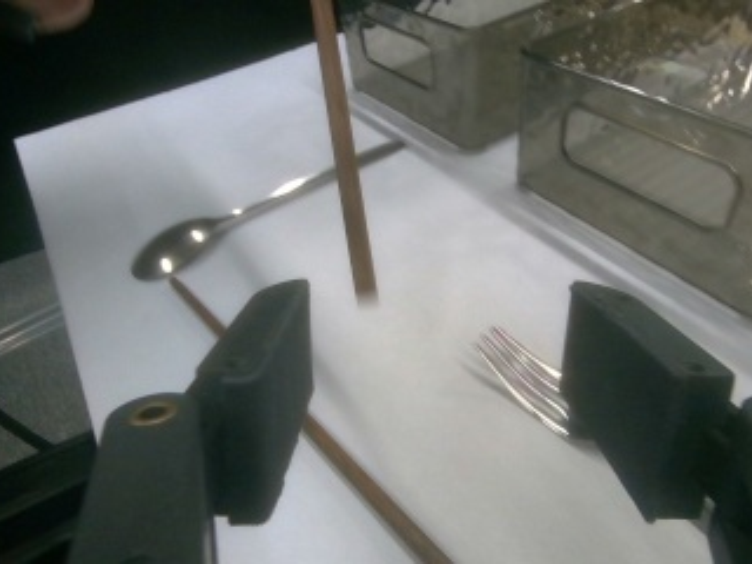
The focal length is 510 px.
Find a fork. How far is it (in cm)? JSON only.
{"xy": [532, 379], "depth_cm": 20.3}
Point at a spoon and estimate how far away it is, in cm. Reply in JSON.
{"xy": [182, 240], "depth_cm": 28.4}
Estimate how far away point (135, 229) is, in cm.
30.4
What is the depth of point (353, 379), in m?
0.21
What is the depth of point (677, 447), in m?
0.07
